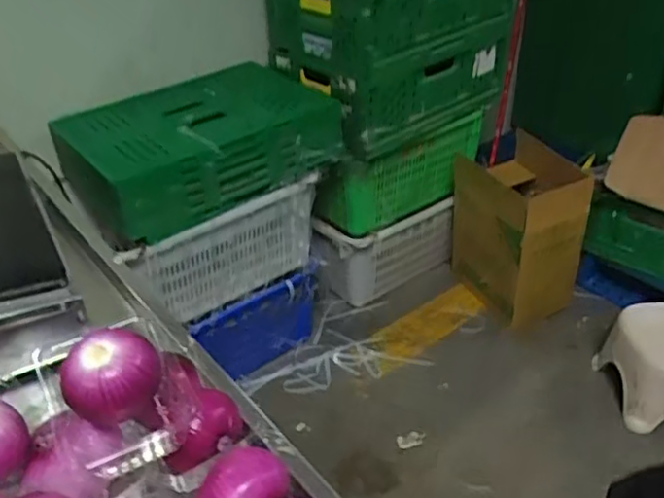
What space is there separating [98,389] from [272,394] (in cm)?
116.8

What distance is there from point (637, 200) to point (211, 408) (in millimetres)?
1618

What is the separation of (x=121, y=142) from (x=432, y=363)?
3.474ft

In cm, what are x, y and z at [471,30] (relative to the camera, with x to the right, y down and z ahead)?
(38.6, -60.2, 180.4)

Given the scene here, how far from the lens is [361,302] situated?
81.54 inches

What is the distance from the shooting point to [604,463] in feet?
5.37

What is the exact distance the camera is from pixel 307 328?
6.315 feet

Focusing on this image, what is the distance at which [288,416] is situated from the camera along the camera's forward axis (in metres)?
1.73

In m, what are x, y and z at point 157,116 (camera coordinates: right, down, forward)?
(-0.379, -0.287, 1.415)

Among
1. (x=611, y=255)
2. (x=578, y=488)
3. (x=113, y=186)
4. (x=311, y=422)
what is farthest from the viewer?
(x=611, y=255)

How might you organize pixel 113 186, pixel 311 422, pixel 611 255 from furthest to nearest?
pixel 611 255, pixel 311 422, pixel 113 186

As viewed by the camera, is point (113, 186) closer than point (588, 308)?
Yes

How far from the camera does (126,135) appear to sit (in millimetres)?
1373

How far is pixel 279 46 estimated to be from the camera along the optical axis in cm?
169.8

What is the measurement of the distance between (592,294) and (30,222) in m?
1.71

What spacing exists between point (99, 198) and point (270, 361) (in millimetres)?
678

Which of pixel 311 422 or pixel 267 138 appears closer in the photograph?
pixel 267 138

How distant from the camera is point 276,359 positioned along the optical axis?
1.85 m

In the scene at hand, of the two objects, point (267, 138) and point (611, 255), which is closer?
point (267, 138)

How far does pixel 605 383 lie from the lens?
6.120 feet

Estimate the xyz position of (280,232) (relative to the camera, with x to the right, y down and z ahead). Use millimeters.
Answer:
(-127, -40, 1618)

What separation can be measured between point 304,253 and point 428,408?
53.6 centimetres

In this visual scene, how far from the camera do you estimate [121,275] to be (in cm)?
93.1
